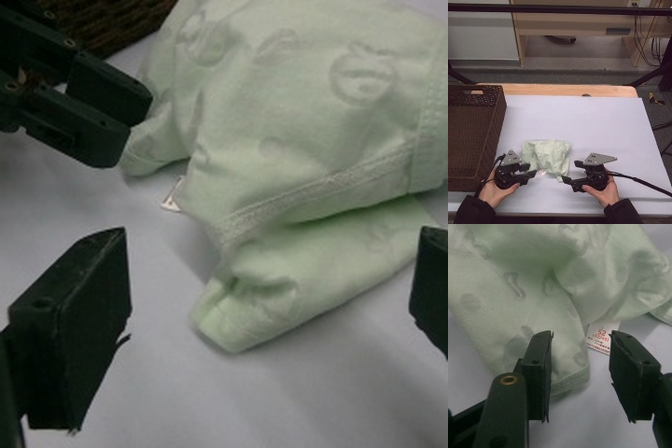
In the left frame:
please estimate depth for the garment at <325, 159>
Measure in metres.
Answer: 0.127 m, roughly.
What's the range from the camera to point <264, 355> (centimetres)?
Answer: 13.1 cm from the camera.
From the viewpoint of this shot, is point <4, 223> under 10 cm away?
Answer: No
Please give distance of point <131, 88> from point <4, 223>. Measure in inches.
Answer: They're about 3.7 in apart.
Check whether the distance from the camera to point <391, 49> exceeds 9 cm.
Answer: Yes
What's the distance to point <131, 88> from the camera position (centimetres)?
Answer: Around 19.9 cm.
